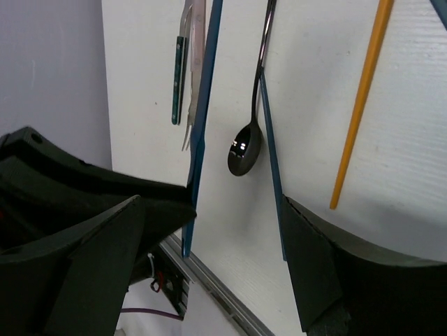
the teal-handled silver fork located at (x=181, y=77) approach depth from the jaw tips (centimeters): 24.0
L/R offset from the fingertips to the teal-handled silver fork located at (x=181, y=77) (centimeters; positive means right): -5.1
